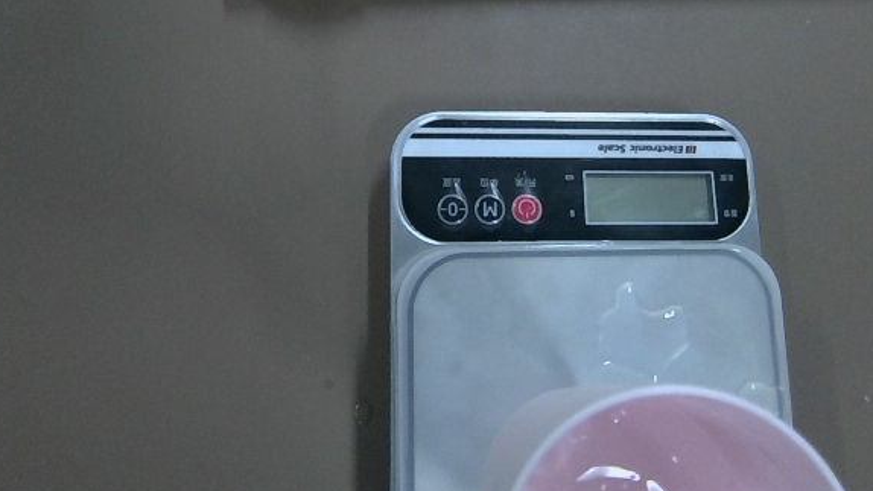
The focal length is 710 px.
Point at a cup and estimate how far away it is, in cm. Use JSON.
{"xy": [669, 473], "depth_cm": 22.1}
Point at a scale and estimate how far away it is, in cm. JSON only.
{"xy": [563, 307], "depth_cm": 25.6}
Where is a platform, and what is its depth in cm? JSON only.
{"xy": [647, 329], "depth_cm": 25.8}
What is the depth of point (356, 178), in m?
0.291
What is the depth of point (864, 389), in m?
0.301
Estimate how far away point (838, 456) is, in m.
0.295
